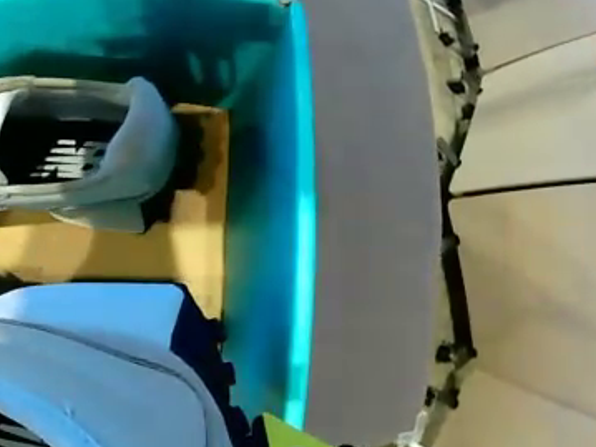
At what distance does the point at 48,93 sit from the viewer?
0.15m

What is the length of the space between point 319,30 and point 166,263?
284mm

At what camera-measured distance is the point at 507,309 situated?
110.2 cm

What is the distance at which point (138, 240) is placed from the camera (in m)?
0.25

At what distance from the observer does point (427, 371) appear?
14.06 inches

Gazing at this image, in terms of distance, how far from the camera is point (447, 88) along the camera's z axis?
152.5cm

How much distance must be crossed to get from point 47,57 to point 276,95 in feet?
0.51

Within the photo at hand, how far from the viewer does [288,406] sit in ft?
0.47

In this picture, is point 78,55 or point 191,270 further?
point 191,270

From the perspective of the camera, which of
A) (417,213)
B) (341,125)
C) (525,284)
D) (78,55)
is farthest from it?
(525,284)

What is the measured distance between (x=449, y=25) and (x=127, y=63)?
2012mm

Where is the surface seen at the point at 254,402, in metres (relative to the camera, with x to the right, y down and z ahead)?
(-0.022, 0.102, 0.181)

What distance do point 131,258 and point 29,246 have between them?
0.281ft

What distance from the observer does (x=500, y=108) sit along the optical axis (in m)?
1.27

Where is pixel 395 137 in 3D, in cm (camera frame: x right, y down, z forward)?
(10.7, -9.4, 36.1)

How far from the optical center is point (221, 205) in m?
0.27

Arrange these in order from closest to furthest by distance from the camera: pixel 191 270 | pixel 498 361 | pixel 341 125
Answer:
pixel 191 270 < pixel 341 125 < pixel 498 361

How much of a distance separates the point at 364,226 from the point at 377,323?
0.09 m

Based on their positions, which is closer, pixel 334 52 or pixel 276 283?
pixel 276 283

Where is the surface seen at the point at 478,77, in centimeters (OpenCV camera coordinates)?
(96.0, -78.0, 154.3)

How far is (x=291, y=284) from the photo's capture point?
0.498 ft

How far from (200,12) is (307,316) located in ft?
0.55

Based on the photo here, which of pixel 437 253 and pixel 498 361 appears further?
pixel 498 361
